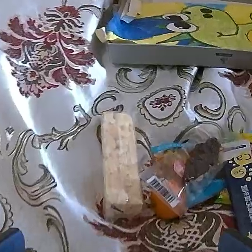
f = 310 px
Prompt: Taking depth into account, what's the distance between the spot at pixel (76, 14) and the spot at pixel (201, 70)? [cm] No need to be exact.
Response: 22 centimetres

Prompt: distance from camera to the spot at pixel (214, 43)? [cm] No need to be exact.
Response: 47 centimetres

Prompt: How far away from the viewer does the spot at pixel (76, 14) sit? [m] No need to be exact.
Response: 0.47 metres

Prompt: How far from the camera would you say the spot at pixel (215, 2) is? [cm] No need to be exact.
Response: 58 centimetres

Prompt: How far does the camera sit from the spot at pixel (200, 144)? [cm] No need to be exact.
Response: 32 centimetres

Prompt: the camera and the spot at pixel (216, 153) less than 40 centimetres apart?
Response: Yes

